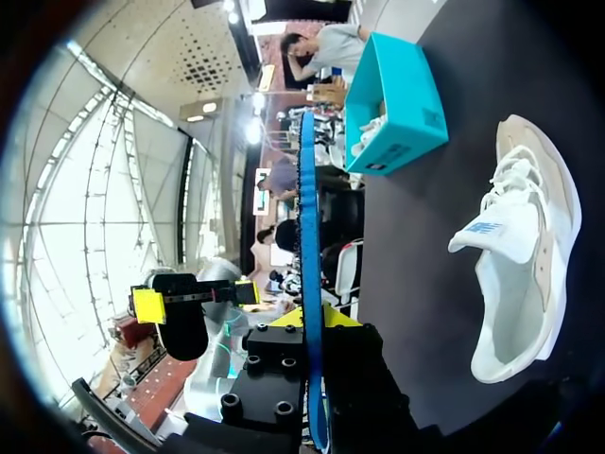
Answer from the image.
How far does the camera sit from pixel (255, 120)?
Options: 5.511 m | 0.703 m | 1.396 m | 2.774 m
5.511 m
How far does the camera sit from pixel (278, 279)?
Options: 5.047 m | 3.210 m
3.210 m
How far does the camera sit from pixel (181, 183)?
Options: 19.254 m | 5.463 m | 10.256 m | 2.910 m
5.463 m
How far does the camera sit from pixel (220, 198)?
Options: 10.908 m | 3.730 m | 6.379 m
6.379 m
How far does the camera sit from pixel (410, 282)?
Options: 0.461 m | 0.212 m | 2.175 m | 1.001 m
0.461 m
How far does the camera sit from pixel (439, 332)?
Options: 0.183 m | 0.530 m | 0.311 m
0.311 m
